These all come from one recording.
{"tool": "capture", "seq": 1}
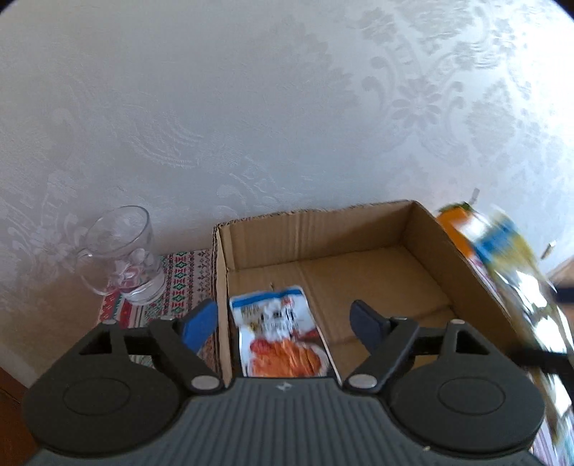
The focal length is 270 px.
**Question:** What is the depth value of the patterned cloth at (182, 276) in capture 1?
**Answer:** ~12.4 inches

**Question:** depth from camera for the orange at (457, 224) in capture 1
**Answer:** ~12.1 inches

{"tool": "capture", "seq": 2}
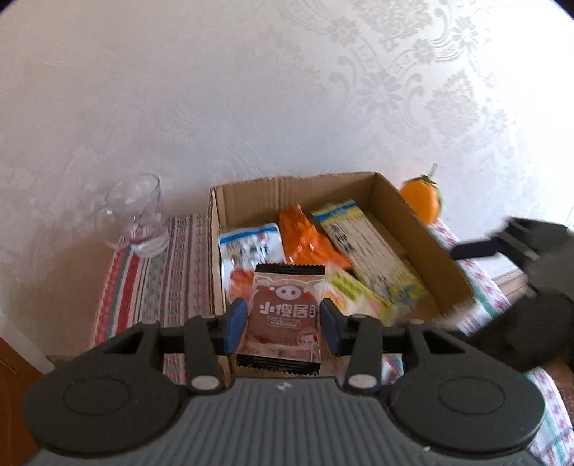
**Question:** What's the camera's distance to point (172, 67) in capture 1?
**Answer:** ~8.0 inches

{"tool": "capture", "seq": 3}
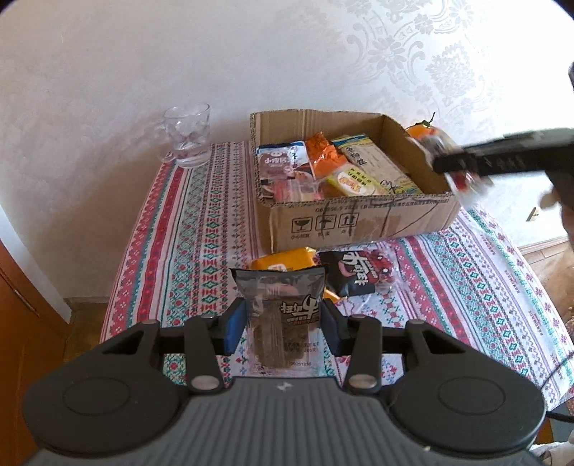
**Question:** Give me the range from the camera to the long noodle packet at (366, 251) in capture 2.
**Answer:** ~12.6 inches

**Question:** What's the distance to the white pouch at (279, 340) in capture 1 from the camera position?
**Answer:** ~8.7 inches

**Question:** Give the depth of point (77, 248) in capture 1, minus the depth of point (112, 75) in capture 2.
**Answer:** 2.0 inches

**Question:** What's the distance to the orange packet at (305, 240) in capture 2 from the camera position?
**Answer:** ~12.5 inches

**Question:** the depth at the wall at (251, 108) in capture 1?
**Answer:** ~9.8 inches

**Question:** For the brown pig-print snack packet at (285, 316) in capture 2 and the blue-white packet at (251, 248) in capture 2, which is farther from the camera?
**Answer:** the blue-white packet

